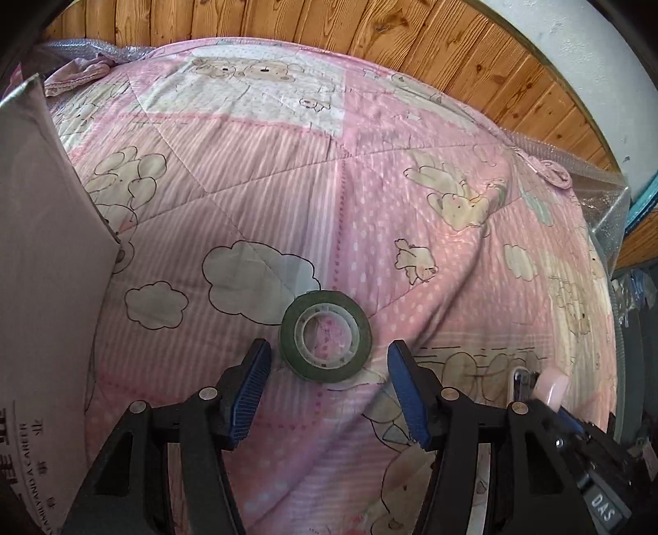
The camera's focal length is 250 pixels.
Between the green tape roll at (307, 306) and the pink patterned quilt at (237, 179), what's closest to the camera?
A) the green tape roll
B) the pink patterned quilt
A) the green tape roll
